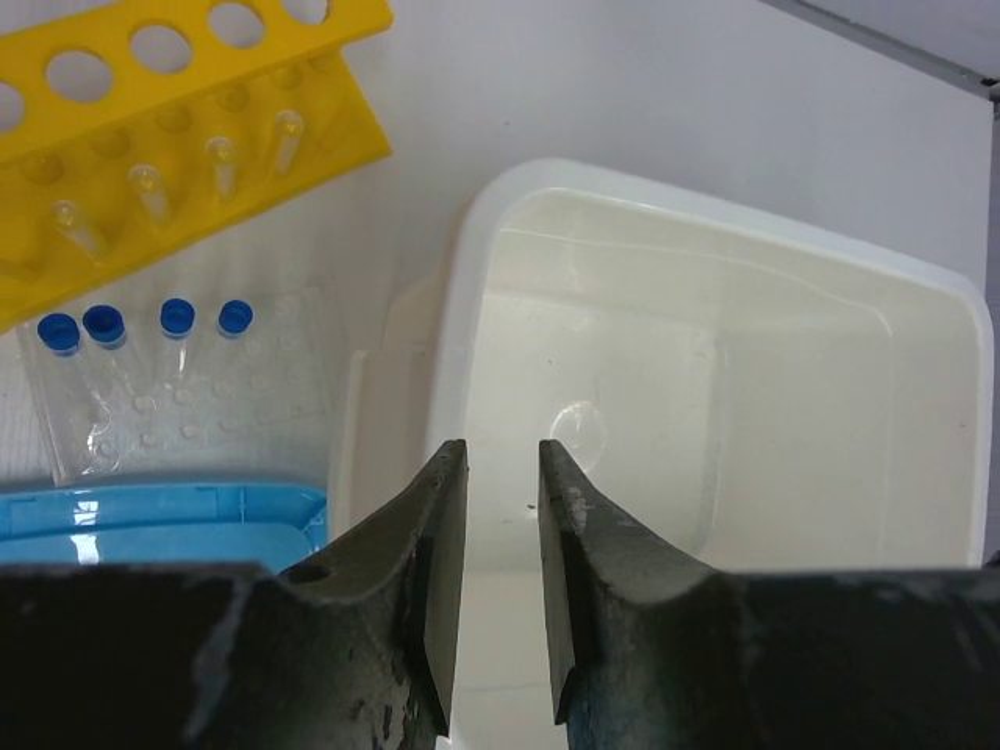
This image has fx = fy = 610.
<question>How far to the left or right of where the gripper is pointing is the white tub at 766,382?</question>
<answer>right by 7.7 inches</answer>
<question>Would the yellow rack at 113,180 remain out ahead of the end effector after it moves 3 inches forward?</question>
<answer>yes</answer>
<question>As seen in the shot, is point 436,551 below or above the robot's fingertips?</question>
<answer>below</answer>
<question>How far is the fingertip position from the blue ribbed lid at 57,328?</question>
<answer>7.7 inches</answer>
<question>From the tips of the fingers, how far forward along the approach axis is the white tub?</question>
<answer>7.9 inches</answer>
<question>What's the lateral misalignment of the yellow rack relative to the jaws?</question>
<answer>left by 7.6 inches</answer>
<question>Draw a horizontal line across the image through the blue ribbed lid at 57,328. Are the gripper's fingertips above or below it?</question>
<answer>below</answer>
